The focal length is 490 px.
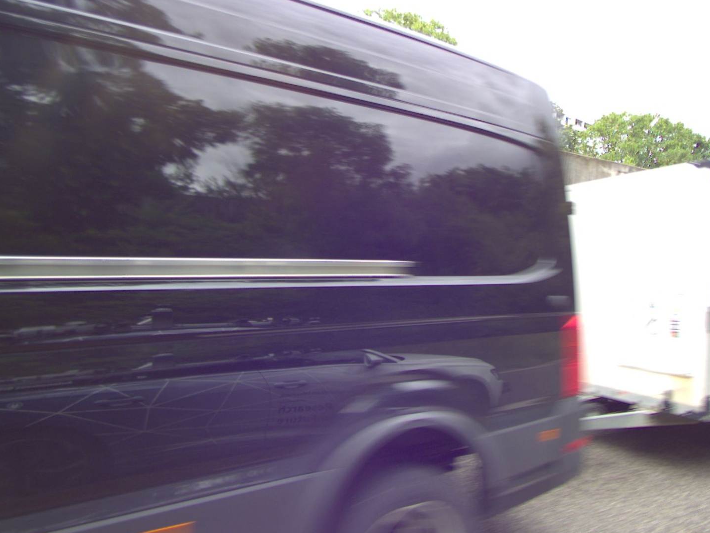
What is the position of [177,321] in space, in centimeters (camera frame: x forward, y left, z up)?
(163, 57, -17)

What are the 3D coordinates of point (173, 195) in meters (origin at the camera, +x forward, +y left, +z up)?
(1.65, 0.59, 0.22)

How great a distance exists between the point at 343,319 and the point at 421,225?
51 cm

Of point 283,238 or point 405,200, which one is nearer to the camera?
point 283,238

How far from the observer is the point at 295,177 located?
5.96 ft

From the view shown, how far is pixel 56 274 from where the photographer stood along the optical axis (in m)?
1.49

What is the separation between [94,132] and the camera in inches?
60.8

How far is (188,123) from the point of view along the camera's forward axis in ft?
5.62

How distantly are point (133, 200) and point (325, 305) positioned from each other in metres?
0.71

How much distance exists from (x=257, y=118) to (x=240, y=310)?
69cm

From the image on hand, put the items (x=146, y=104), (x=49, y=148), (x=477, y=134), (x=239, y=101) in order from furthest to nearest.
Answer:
(x=477, y=134)
(x=239, y=101)
(x=146, y=104)
(x=49, y=148)

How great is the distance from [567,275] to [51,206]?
7.13 feet

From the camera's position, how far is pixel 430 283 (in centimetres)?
210

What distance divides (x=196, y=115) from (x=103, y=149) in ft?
0.99

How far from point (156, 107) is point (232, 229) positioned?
468mm

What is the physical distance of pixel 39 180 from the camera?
4.90 ft

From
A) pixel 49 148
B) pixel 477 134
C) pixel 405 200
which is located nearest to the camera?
pixel 49 148

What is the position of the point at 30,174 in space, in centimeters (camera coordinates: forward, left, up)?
(147, 92, 25)

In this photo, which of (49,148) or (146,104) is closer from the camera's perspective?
(49,148)

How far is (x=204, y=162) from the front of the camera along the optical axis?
5.76 feet

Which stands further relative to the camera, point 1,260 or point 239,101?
point 239,101

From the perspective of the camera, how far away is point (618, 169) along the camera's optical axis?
9.51 feet

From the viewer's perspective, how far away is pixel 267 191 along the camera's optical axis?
1.82 m
